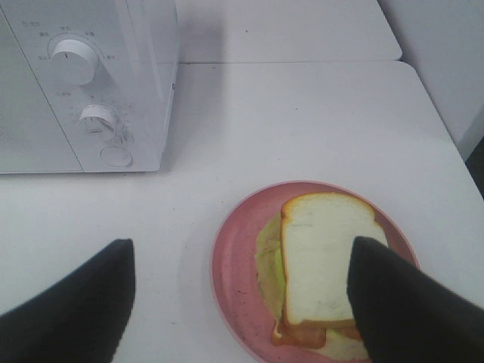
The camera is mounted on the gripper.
the plate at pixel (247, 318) less than 0.4 m from the end effector fingertips
Yes.
Which direction along each gripper axis, and how far, to get the fingertips on the white timer knob at pixel (74, 60)? No need to be exact.
0.14 m to the left, 0.04 m up and 0.24 m forward.
how far do the fingers have to go forward to get to the round button at pixel (113, 155)
No need to be exact.
Roughly 0.32 m.
The round button at pixel (113, 155), left of the hand or right of it?
Left.
